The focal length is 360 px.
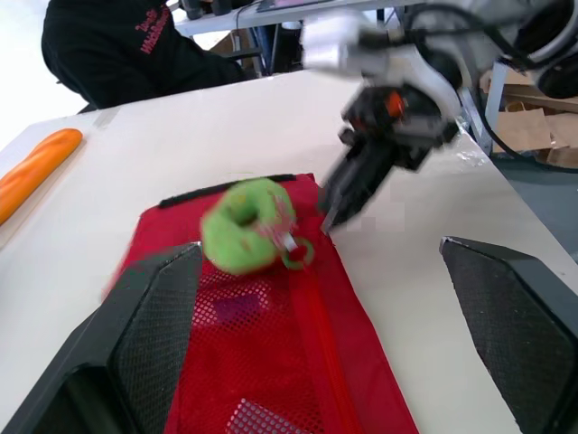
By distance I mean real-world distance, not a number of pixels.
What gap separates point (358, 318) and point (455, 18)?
227mm

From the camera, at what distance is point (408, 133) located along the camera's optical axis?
0.823ft

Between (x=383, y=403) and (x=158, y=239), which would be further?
(x=158, y=239)

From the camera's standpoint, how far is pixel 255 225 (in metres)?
0.268

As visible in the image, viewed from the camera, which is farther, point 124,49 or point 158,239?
point 124,49

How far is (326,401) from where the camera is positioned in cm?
21.3

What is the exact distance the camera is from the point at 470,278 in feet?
0.289

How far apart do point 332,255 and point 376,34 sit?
165 mm

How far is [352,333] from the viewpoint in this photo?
0.813ft

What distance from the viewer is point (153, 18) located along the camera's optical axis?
3.012 ft

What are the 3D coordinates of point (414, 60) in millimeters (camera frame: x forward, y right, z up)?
(234, 83, 105)

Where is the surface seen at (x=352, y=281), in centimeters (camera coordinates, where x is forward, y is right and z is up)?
(28.5, 5.0, -5.0)

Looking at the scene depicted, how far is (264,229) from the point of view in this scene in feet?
0.844

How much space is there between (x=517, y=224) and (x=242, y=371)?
0.257 m

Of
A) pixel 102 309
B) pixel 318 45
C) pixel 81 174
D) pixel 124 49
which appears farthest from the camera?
pixel 124 49

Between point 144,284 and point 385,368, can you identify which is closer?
point 144,284

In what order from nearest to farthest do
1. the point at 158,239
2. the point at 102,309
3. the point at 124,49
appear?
the point at 102,309 < the point at 158,239 < the point at 124,49

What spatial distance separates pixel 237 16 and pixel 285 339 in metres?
1.262

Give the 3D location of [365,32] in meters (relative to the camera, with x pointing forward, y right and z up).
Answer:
(0.204, 0.044, 0.108)

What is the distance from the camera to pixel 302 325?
0.825 ft

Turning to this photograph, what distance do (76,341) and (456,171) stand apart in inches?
14.93

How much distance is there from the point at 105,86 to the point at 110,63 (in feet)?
0.192

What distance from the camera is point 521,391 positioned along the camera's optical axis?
0.227ft
